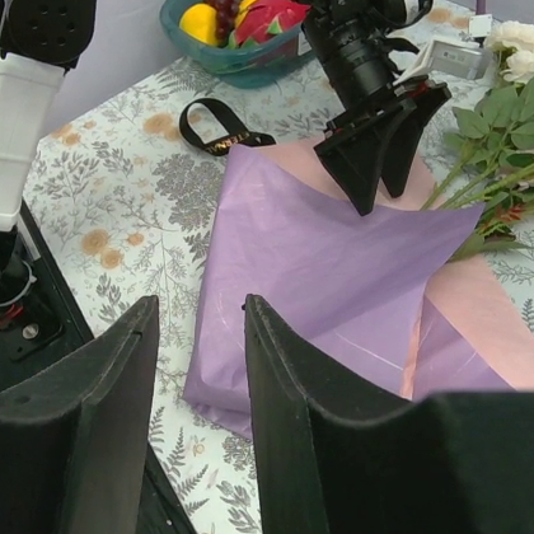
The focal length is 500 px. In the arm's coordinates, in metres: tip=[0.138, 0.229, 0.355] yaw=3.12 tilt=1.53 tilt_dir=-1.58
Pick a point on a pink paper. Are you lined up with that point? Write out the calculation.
Pink paper: pixel (465, 291)
Going straight down, the gripper lands at: (304, 507)
Error right in the picture ≈ 0.178 m
Error up in the picture ≈ 0.183 m
Picture right, in the arm's axes = (cos(yaw), sin(yaw)) = (cos(3.12), sin(3.12)) = (-1.000, 0.022)
Picture up, in the arm's axes = (-sin(yaw), cos(yaw)) = (-0.022, -1.000)
Move = error right × picture right + error up × picture up = 0.178 × (-1.000, 0.022) + 0.183 × (-0.022, -1.000) = (-0.182, -0.179) m
Target = tip + move = (0.138, 0.229) + (-0.182, -0.179) = (-0.044, 0.050) m
Length of the move = √((-0.182)² + (-0.179)²) = 0.255 m
Lined up (within 0.02 m)? 0.255 ≥ 0.02, so no
